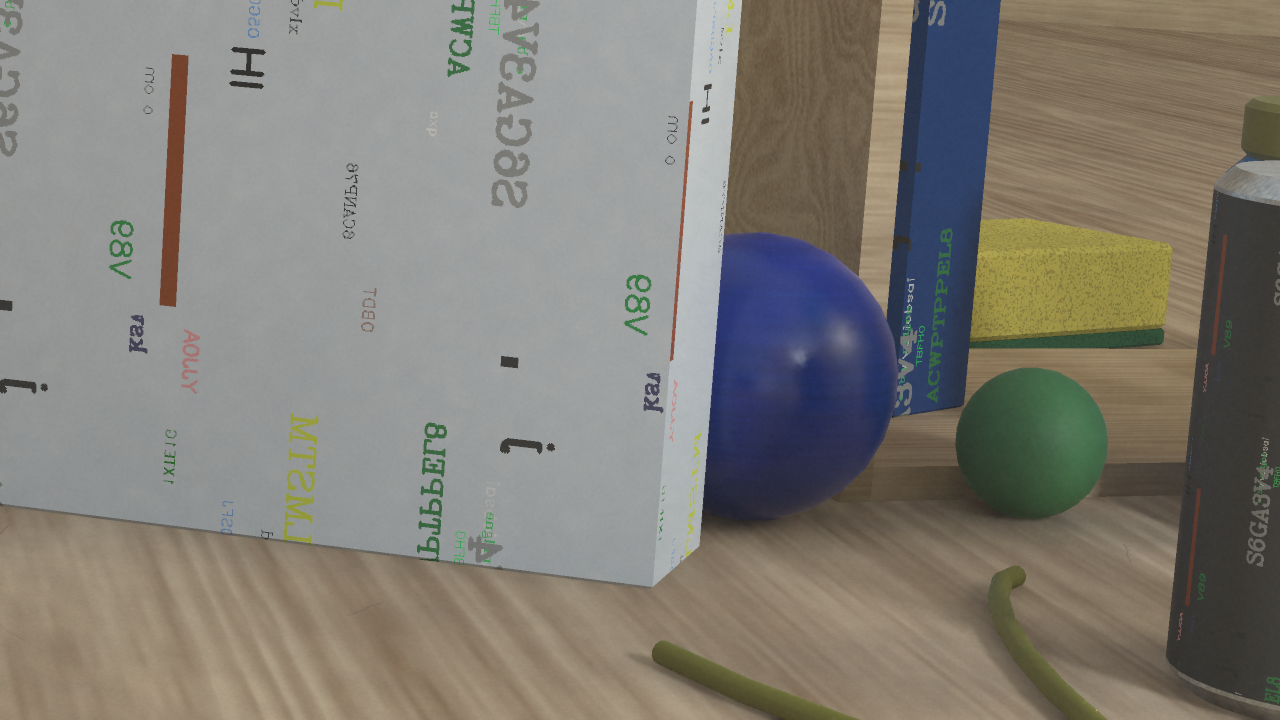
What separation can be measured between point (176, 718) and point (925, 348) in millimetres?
381

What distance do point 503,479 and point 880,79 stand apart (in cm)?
16.6

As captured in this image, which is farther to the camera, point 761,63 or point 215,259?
point 761,63

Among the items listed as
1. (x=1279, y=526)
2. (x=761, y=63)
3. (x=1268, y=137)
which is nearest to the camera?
(x=1279, y=526)

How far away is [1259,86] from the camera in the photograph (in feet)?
9.515

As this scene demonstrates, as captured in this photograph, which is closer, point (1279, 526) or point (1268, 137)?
point (1279, 526)

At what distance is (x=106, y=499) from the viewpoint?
0.743 m

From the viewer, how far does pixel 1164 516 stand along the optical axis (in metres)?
0.843

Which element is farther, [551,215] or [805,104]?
[805,104]

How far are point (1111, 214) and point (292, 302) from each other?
3.173 feet

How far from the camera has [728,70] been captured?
73.3 centimetres

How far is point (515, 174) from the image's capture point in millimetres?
708

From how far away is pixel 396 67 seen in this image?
711mm

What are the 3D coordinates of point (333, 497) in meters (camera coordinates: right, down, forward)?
(-0.071, 0.032, 0.729)

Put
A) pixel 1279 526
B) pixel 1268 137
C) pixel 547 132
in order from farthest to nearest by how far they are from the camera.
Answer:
pixel 1268 137, pixel 547 132, pixel 1279 526

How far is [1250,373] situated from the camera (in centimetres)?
63.2

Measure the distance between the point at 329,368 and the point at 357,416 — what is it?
13 mm

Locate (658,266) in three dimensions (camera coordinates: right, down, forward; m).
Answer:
(0.004, -0.021, 0.703)

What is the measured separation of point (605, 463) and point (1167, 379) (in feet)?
1.179

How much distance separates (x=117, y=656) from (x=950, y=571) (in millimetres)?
223

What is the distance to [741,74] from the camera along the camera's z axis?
88.3cm

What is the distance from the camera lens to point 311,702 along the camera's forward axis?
600 mm

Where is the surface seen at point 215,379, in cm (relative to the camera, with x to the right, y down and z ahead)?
(-9.9, 0.5, 73.2)
